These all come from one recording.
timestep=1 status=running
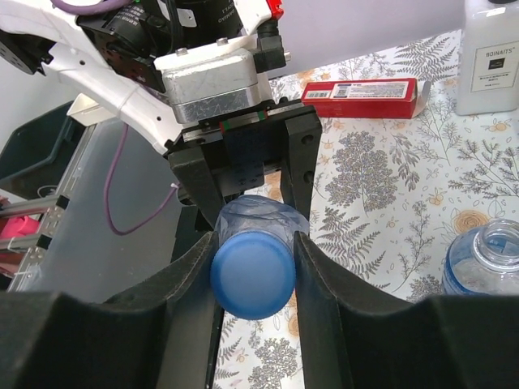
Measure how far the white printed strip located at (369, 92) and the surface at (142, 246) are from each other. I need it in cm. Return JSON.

{"estimate_cm": 49.6}

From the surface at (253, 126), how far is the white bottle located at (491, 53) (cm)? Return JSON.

{"estimate_cm": 35.8}

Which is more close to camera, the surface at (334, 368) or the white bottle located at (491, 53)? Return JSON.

{"estimate": "surface at (334, 368)"}

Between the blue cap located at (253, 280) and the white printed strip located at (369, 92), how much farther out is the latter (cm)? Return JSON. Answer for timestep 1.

{"estimate_cm": 40.0}

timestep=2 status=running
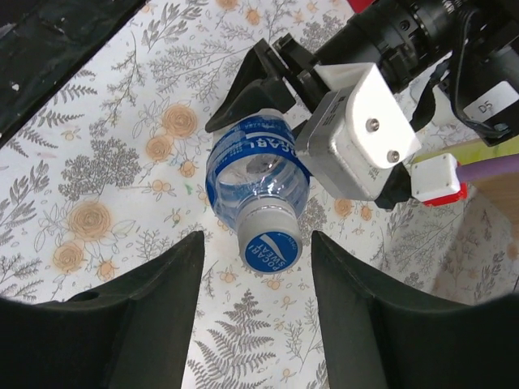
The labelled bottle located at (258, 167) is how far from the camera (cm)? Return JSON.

{"estimate_cm": 16.9}

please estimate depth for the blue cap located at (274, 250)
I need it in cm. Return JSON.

{"estimate_cm": 14.3}

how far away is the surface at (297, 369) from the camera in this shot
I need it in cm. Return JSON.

{"estimate_cm": 39.5}

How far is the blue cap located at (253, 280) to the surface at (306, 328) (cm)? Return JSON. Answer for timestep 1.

{"estimate_cm": 2.5}

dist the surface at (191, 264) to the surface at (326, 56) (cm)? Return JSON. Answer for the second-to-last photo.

{"estimate_cm": 69.3}

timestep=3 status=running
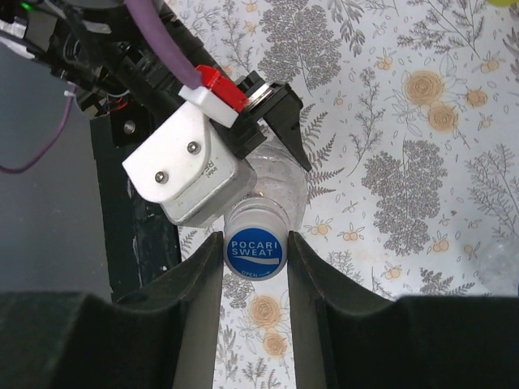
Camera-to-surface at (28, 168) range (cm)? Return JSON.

{"estimate_cm": 52.7}

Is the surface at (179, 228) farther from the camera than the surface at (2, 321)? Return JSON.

{"estimate": true}

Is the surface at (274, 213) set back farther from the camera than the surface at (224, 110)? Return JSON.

{"estimate": true}

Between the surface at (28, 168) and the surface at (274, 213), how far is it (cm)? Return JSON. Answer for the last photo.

{"estimate_cm": 55.1}

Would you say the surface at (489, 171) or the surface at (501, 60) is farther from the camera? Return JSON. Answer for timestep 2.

{"estimate": "surface at (501, 60)"}

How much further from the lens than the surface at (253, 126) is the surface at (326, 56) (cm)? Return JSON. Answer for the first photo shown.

{"estimate_cm": 49.0}

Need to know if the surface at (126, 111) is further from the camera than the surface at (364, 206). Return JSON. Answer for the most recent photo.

{"estimate": true}

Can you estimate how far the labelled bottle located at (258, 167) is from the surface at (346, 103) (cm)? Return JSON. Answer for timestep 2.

{"estimate_cm": 5.7}

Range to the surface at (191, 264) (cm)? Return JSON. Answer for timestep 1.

{"estimate_cm": 10.1}

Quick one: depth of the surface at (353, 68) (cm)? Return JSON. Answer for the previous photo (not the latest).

{"estimate_cm": 14.5}

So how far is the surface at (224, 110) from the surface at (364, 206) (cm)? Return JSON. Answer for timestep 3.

{"estimate_cm": 29.2}

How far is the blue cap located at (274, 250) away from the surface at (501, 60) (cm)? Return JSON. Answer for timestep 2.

{"estimate_cm": 15.7}

